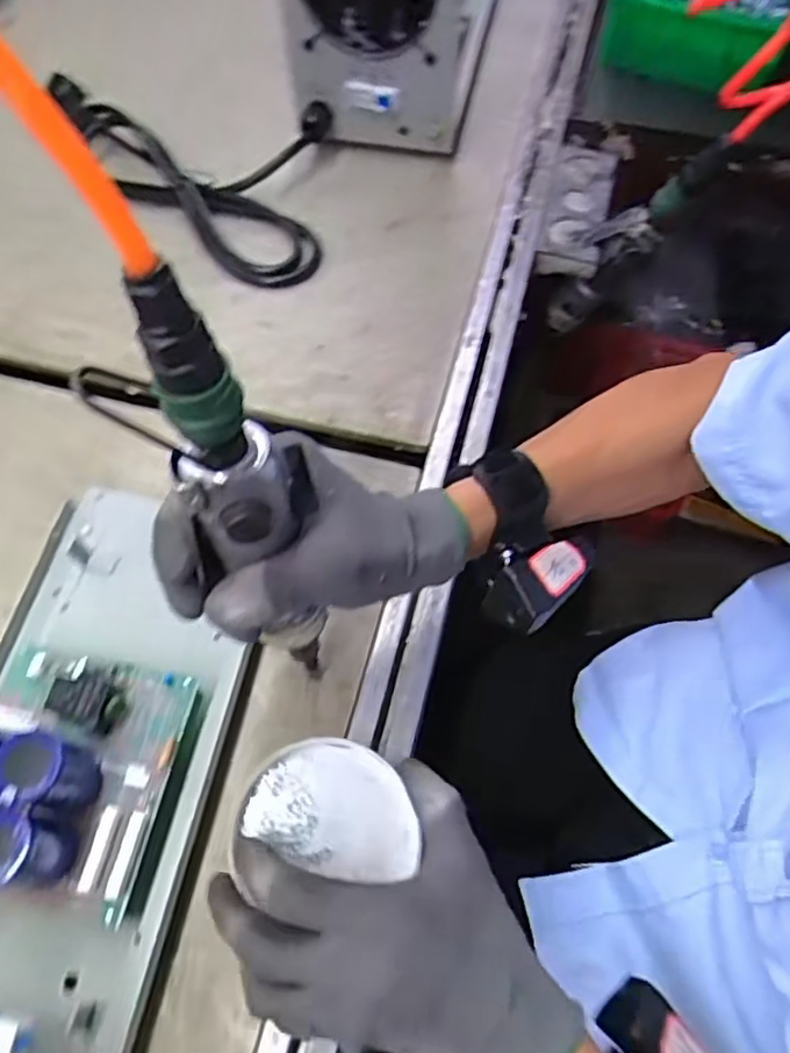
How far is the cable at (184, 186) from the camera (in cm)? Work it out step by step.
Edges: (46, 89), (332, 119)
Real size parallel to the image plane ≈ 26.7 cm
Size in pixels = √((332 − 46)² + (119 − 89)²) = 288 px
Focal length ≈ 710 px
Depth = focal length × real size ÷ size in pixels = 710 × 26.7 ÷ 288 = 65.8 cm
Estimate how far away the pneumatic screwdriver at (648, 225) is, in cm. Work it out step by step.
Edges: (711, 143), (711, 337)
Real size parallel to the image plane ≈ 17.2 cm
Size in pixels = 337 − 143 = 194 px
Depth = focal length × real size ÷ size in pixels = 710 × 17.2 ÷ 194 = 62.9 cm
